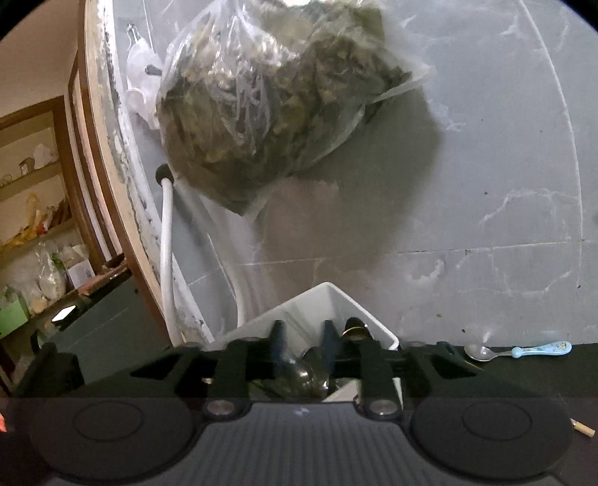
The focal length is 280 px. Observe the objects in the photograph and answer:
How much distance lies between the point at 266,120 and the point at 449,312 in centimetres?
30.5

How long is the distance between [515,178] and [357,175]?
0.184 metres

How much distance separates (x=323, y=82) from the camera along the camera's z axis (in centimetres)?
17.5

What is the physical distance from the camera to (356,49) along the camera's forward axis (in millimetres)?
160

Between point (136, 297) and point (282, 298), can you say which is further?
point (136, 297)

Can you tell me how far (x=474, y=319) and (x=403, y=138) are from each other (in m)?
0.236

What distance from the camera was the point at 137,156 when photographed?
17.64 inches

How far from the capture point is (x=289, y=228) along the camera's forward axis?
1.377 feet

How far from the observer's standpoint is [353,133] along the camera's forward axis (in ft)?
0.973

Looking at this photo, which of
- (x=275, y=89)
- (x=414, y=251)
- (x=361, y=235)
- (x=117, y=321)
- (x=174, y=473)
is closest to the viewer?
(x=174, y=473)

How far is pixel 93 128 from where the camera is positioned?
417 millimetres

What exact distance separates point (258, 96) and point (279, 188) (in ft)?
0.701

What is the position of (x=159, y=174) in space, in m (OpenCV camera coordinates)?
(-0.283, -0.168, 0.477)

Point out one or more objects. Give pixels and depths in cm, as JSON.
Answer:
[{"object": "blue-handled spoon", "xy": [519, 351], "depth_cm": 25.4}]

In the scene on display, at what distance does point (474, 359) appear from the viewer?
286 millimetres

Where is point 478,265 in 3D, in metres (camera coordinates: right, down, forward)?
(0.200, 0.007, 0.273)

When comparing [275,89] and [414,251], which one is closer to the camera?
[275,89]

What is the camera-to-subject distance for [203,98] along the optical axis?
192 millimetres
